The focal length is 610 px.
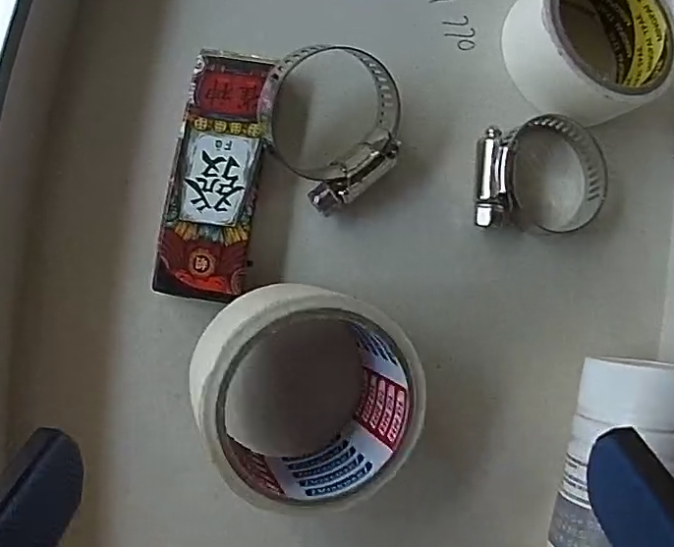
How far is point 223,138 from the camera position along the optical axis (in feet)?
0.491

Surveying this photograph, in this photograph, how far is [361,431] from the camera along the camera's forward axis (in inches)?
5.94

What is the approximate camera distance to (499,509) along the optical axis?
16.8 centimetres

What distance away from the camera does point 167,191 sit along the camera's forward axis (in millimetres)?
159

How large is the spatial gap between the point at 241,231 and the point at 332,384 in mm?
48

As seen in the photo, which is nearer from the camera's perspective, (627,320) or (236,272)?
(236,272)

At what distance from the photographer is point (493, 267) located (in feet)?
0.550

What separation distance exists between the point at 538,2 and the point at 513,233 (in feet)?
0.215

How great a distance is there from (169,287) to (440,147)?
0.273ft

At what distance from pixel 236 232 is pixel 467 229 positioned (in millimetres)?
64

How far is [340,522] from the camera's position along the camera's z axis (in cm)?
16.3

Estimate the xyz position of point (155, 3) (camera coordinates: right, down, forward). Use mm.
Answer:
(-53, -79, 159)

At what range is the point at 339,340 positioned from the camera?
0.162 m

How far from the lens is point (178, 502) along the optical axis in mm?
159

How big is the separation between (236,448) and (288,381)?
2.3cm

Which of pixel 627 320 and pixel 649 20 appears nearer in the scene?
pixel 649 20

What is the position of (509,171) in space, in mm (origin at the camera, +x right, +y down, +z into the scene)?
(49, -29, 164)

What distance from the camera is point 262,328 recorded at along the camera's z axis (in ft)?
0.416

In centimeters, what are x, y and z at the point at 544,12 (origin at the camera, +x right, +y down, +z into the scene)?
(5.4, -6.8, 14.0)

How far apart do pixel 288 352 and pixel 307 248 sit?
0.092ft
